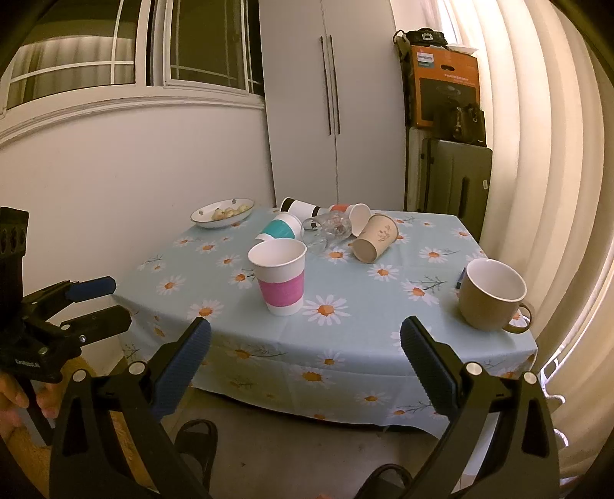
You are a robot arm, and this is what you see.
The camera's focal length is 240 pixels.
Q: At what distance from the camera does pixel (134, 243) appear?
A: 708 mm
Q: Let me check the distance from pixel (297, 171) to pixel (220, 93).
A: 845 mm
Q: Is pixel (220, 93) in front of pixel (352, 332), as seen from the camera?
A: No
